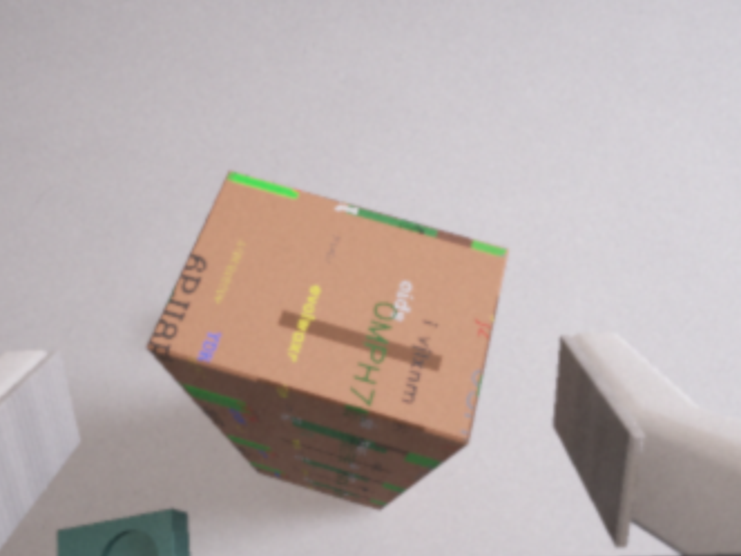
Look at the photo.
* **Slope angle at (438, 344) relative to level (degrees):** 0
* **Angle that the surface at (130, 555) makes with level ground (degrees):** 0
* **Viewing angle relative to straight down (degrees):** 25
